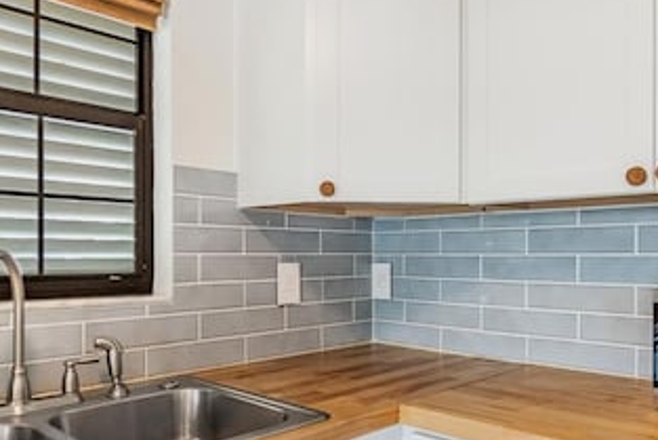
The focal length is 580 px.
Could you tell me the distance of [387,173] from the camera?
5.23 ft

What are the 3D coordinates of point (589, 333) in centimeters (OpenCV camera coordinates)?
(75, 33, 161)

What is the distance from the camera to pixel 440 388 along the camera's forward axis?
57.1 inches

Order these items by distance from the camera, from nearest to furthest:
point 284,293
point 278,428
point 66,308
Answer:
point 278,428 → point 66,308 → point 284,293

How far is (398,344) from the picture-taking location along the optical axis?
2.11 m

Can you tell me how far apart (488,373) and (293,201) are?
2.44 ft

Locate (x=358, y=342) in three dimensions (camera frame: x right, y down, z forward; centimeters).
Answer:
(12, 46, 214)

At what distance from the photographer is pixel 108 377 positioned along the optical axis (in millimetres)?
1511

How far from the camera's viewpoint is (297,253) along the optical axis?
197cm

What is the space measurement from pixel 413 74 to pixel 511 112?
291mm

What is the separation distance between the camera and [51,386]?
143 cm

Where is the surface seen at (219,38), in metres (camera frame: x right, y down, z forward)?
(-0.32, -0.53, 1.81)

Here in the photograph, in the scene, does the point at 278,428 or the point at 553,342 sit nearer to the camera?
the point at 278,428

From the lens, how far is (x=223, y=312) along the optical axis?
177 cm

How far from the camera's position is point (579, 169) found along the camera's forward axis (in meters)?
1.36

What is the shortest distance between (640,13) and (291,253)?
3.92 ft

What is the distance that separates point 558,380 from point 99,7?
1554 mm

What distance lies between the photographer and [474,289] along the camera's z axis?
190 cm

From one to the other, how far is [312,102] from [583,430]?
1056 millimetres

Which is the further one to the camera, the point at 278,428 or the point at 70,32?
the point at 70,32

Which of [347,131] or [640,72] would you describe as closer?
[640,72]

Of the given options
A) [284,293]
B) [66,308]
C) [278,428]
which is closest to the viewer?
[278,428]

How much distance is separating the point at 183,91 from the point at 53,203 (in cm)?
47
